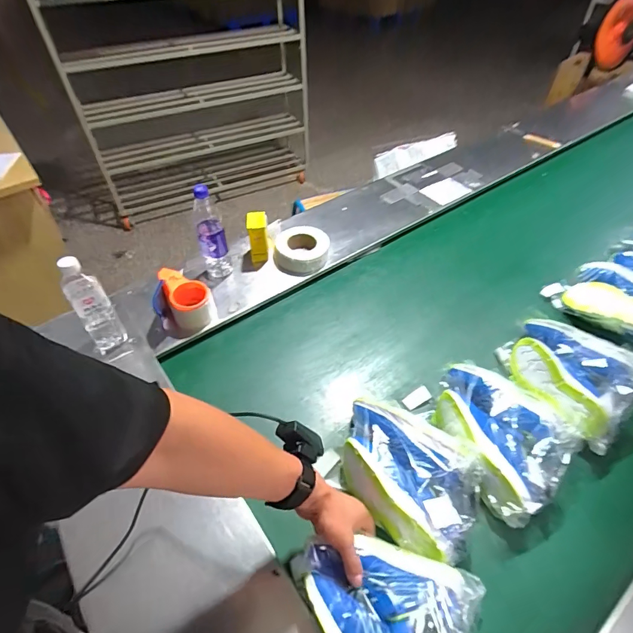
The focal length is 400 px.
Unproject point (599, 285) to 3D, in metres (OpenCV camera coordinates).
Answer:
(0.633, -0.069, 0.888)

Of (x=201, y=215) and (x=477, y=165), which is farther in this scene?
(x=477, y=165)

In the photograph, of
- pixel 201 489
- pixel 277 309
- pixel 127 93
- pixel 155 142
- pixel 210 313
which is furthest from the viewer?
pixel 155 142

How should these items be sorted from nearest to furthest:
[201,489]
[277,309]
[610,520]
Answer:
[201,489] < [610,520] < [277,309]

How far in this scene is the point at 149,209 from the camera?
7.517ft

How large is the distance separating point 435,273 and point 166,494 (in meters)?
0.779

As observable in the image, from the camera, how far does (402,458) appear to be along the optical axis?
2.138 ft

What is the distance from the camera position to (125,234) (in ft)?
7.123

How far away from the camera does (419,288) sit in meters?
0.987

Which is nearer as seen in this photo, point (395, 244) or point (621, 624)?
point (621, 624)

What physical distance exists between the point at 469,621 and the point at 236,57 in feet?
8.398

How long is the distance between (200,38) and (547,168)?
186.0cm

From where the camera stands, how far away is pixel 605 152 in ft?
5.356

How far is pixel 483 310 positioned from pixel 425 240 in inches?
11.51

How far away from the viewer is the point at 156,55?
1.788 m

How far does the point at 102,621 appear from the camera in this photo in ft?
1.892

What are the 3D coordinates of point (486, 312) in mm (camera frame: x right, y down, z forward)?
(398, -10, 929)

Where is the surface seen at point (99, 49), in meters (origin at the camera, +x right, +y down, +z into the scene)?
(-0.843, -1.039, 1.545)

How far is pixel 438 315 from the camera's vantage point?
0.927 m

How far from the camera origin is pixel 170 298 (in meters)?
0.846

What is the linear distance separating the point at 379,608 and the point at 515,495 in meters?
0.261

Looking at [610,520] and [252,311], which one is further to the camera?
[252,311]

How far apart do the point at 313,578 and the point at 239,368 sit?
1.423ft
